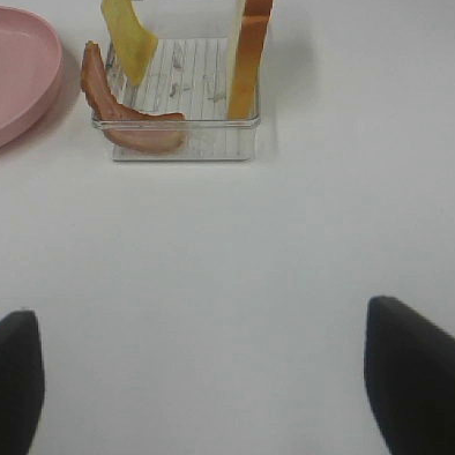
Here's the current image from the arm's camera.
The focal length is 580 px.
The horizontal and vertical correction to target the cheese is 2.1 inches to the left and 0.7 inches up.
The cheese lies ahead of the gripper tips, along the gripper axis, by 17.5 inches.
